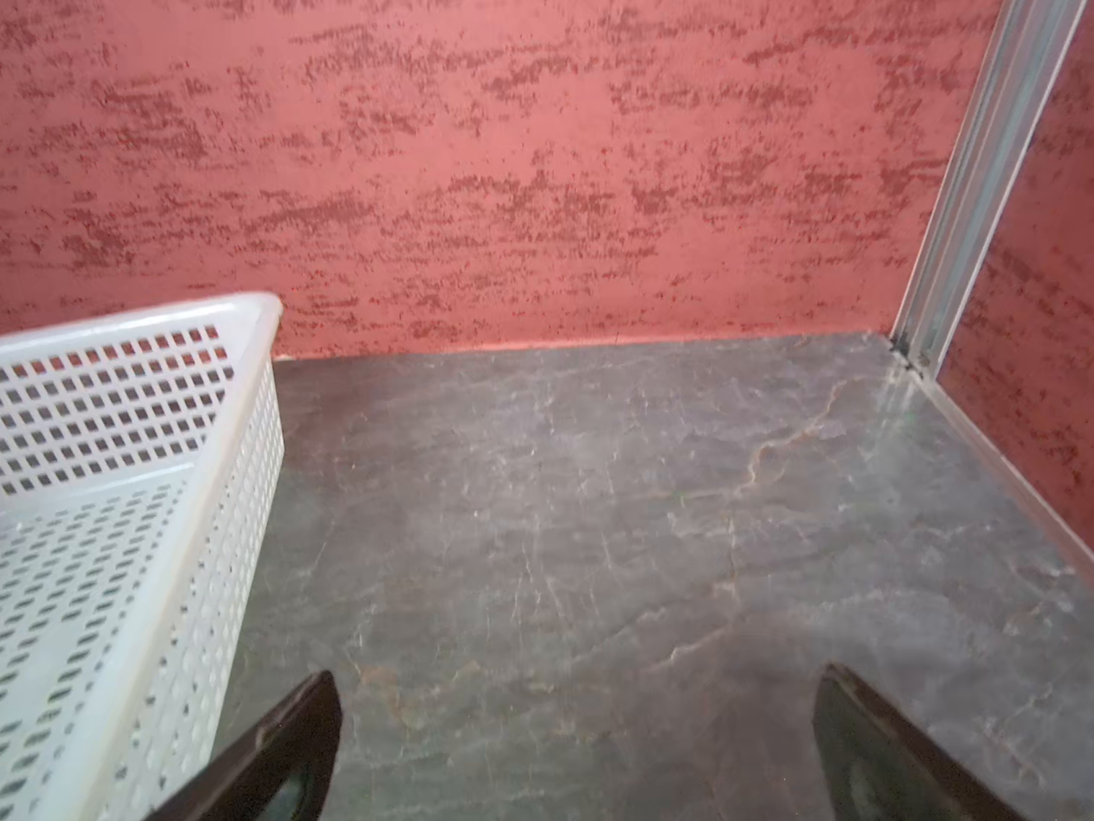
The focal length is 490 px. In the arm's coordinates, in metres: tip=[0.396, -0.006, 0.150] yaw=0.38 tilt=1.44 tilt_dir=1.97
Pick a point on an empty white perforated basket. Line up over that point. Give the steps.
Empty white perforated basket: at (73, 488)
Where the gripper would land: below the image
Error right in the image ≈ -0.375 m
Error up in the image ≈ 0.220 m
Image right, in the arm's axes = (cos(yaw), sin(yaw)) = (cos(0.38), sin(0.38)) = (0.929, 0.371)
Image up, in the arm's axes = (-sin(yaw), cos(yaw)) = (-0.371, 0.929)
Move = error right · image right + error up · image up = -0.375 · (0.929, 0.371) + 0.220 · (-0.371, 0.929) = (-0.430, 0.065) m
Target = tip + move = (0.396, -0.006) + (-0.430, 0.065) = (-0.034, 0.059) m
Length of the move = √((-0.430)² + 0.065²) = 0.435 m
Lined up to begin with (within 0.02 m)? 0.435 ≥ 0.02, so no
